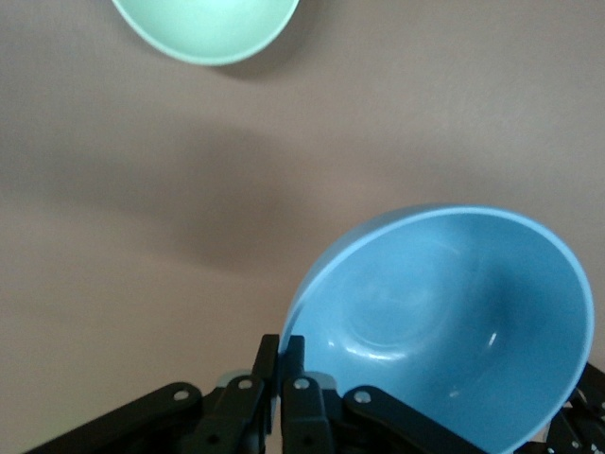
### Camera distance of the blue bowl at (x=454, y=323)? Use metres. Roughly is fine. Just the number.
0.19

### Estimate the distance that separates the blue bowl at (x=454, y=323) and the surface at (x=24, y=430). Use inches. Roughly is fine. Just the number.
21

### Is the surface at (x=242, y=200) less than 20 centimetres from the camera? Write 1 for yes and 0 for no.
0

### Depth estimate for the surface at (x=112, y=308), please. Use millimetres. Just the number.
387

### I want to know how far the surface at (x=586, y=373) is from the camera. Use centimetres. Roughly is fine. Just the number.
32

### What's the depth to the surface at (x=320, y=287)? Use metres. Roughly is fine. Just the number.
0.18

